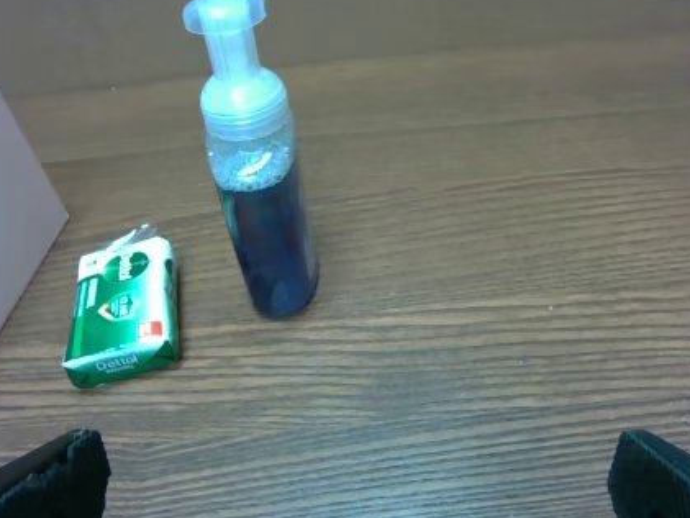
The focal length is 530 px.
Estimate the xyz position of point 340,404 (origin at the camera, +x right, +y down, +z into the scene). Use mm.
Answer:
(-2, 72, 264)

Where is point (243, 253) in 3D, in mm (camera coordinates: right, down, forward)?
(-53, -3, 282)

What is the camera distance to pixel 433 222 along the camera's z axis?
14.34 inches

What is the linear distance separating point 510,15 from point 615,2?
0.11m

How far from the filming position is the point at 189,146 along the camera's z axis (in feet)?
1.55

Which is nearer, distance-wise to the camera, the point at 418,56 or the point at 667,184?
the point at 667,184

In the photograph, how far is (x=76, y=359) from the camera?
27.1 cm

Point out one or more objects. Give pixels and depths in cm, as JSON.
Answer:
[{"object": "packet", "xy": [123, 312], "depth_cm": 28.7}]

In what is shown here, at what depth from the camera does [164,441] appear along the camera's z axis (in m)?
0.26

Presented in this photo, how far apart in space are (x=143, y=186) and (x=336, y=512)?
0.31m

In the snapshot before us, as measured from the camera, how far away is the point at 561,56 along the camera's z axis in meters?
0.55

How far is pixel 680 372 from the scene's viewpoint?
260 mm

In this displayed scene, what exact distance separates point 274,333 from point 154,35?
0.41 meters

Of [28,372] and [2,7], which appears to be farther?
[2,7]

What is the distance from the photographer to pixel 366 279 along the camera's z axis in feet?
1.08

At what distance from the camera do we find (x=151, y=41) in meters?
0.56

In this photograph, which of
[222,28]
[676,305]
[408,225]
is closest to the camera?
[222,28]

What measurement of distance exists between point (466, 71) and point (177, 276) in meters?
0.36
